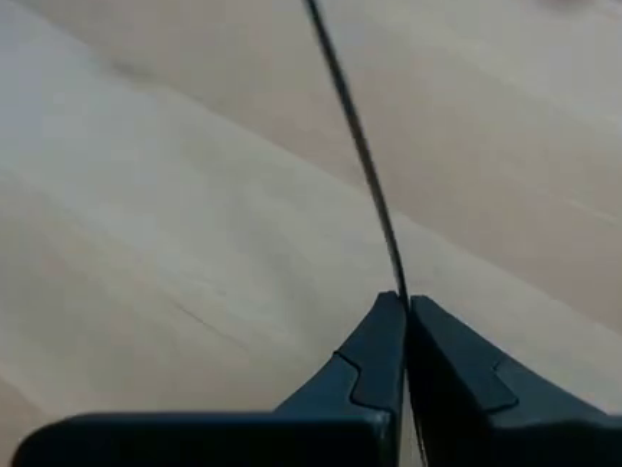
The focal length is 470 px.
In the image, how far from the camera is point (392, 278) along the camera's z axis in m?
0.114

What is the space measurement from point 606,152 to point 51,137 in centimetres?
15.3

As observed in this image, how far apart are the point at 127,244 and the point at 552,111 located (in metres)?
0.118

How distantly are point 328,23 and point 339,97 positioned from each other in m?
0.024

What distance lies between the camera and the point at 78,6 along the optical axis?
152mm

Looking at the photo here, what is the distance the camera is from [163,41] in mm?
144

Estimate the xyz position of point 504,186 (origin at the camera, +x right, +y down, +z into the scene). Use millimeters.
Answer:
(50, -12, 114)

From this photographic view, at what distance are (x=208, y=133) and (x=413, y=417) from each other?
91 millimetres

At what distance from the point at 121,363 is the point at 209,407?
0.083ft

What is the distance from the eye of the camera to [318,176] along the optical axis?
4.90 inches

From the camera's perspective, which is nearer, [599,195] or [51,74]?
[599,195]

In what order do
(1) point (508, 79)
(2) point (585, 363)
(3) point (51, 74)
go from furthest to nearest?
(3) point (51, 74)
(1) point (508, 79)
(2) point (585, 363)

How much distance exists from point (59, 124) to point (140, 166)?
0.029 m

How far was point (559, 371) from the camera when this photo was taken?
0.102m

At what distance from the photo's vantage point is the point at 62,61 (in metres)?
0.148

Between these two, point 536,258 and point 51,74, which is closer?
point 536,258

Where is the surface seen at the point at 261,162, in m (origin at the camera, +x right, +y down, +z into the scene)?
(-0.013, -0.019, 0.128)

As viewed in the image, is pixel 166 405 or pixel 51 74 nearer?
pixel 166 405

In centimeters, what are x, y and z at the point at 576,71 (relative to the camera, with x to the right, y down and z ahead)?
(7.2, -4.4, 11.8)

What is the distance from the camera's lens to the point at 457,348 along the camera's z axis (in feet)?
0.243

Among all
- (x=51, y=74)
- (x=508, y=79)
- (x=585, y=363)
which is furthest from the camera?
(x=51, y=74)

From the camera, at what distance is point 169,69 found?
14.1 cm

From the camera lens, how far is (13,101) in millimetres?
148
